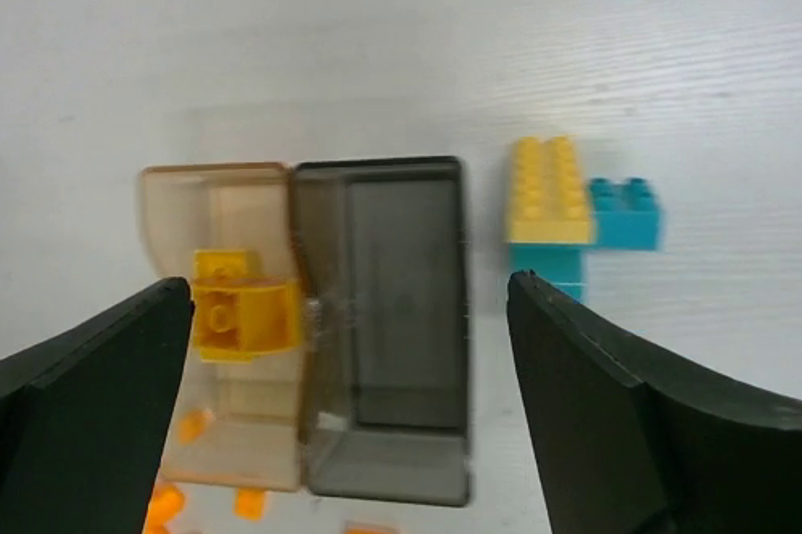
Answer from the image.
What side-to-side motion aligns the claw with the yellow lego @ 548,213? Answer in cm. Round it.

right by 8

how far in front of the tool tip is the grey container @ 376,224, along the approach
Answer in cm. Round it. Digits only.

14

if the hand moves 5 centimeters straight ahead, does it still fall short of the yellow lego @ 548,213

Yes.

